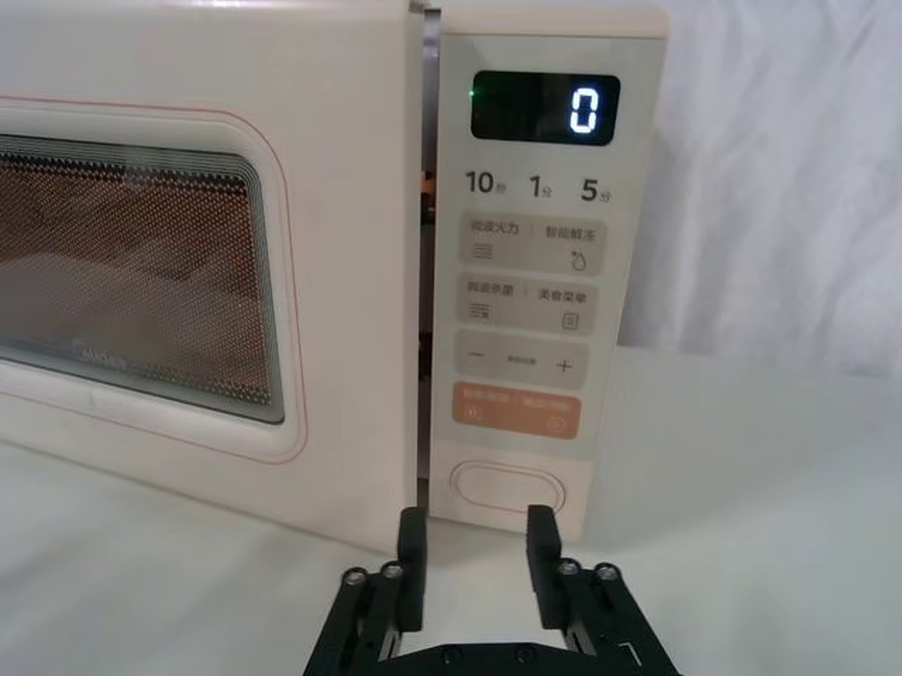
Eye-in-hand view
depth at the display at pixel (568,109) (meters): 0.203
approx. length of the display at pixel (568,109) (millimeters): 53
